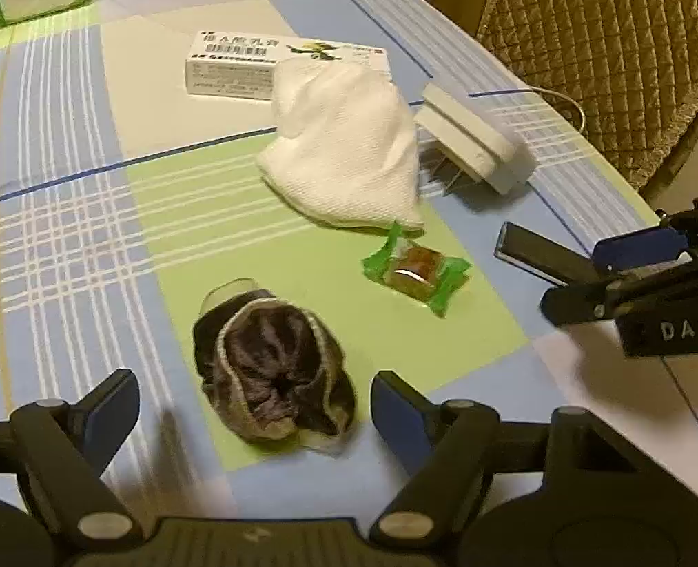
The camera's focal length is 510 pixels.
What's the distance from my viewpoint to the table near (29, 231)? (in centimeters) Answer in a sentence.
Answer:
The distance between the lens and the table near (29, 231) is 21.9 centimeters.
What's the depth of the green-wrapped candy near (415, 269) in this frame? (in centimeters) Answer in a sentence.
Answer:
By my estimate, the green-wrapped candy near (415, 269) is 23.1 centimeters from the camera.
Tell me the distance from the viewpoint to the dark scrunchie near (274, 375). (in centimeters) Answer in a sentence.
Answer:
The distance between the lens and the dark scrunchie near (274, 375) is 15.6 centimeters.
